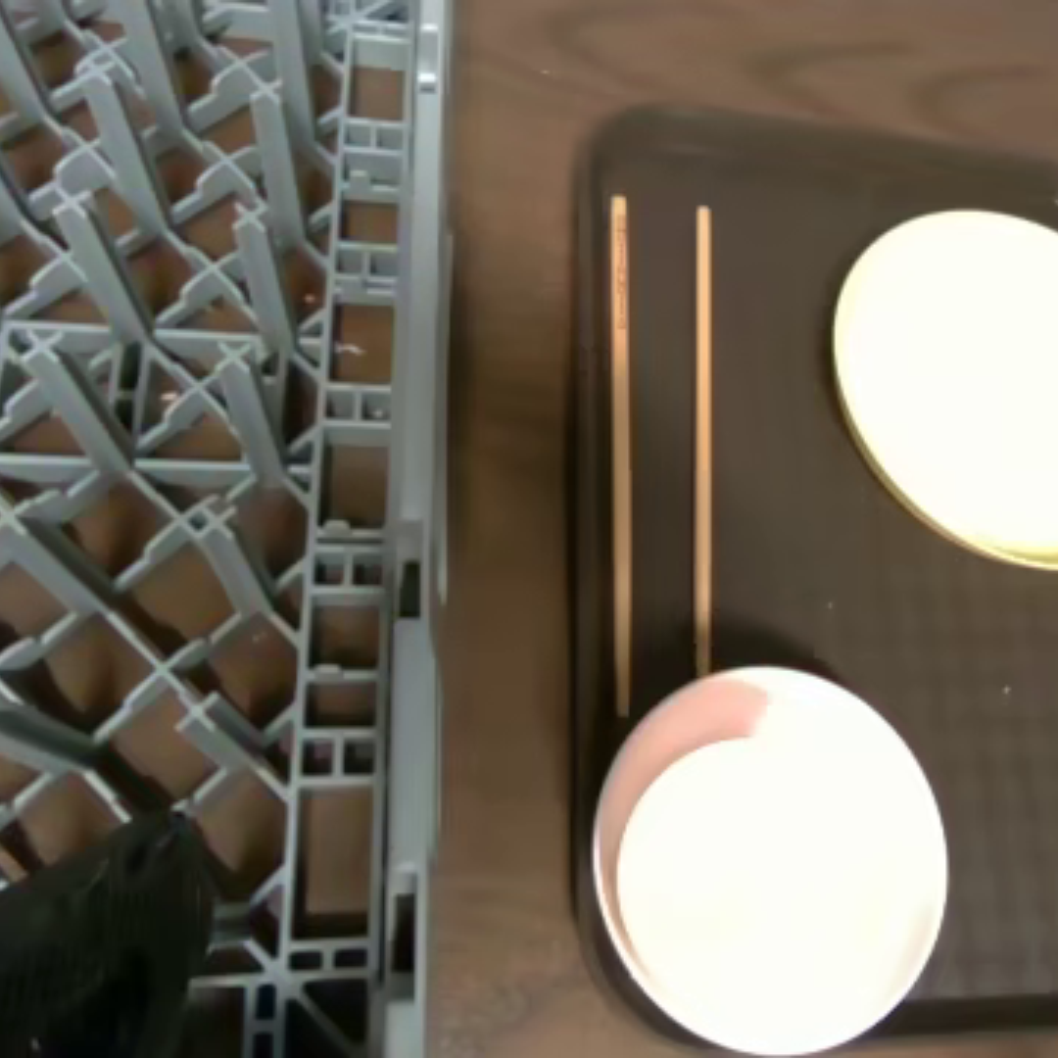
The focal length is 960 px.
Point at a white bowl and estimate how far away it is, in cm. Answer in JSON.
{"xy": [765, 827], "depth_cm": 35.1}
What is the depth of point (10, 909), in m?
0.068
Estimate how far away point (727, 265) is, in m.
0.443
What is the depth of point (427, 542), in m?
0.265
